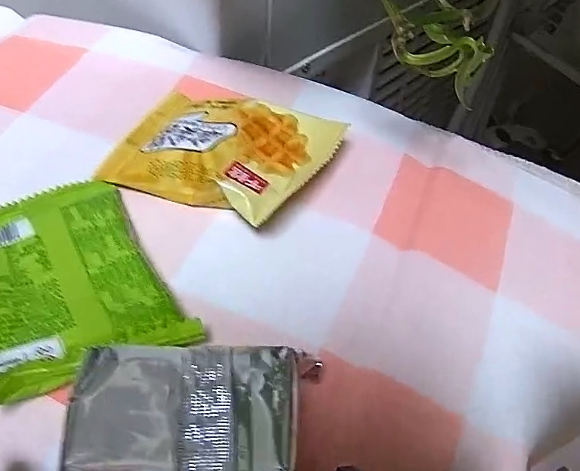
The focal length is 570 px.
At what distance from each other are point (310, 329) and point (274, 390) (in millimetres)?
56

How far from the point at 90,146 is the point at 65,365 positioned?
0.115m

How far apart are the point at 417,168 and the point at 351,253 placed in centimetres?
6.3

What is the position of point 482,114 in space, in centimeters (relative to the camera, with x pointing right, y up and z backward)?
(18.3, 11.6, -51.4)

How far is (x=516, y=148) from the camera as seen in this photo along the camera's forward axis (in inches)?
24.73

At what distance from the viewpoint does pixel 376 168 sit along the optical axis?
0.247 metres

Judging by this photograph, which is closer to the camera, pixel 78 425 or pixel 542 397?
pixel 78 425

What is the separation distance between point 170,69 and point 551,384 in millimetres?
220

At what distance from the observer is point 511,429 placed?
0.177 meters

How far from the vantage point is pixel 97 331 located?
0.163m

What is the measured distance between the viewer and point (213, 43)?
287 mm

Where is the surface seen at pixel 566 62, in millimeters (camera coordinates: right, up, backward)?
(233, 149, -425)

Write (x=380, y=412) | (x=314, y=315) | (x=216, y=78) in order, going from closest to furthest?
(x=380, y=412), (x=314, y=315), (x=216, y=78)

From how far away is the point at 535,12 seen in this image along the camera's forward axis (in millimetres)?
430

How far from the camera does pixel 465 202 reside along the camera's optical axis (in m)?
0.244

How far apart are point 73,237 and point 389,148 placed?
14.4 cm

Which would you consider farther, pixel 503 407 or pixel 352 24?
pixel 352 24

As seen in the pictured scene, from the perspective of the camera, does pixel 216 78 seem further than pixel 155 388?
Yes

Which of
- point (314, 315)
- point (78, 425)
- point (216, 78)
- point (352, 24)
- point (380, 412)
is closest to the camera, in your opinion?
point (78, 425)

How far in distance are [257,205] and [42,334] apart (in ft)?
0.285

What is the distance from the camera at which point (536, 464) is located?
0.528 feet

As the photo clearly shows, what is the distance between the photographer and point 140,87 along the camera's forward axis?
266 mm

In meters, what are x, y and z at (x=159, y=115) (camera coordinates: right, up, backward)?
(-0.056, 0.055, -0.251)
